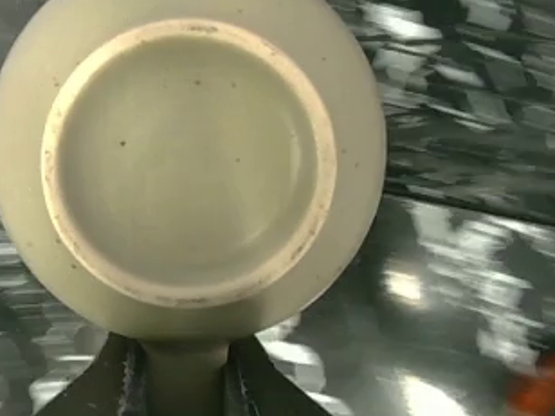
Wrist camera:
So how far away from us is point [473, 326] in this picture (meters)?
Depth: 0.457 m.
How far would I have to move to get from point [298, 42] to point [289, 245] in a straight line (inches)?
Approximately 1.1 in.
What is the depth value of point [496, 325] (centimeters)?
45.6 cm from the camera.
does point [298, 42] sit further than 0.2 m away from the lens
no
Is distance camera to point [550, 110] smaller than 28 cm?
no
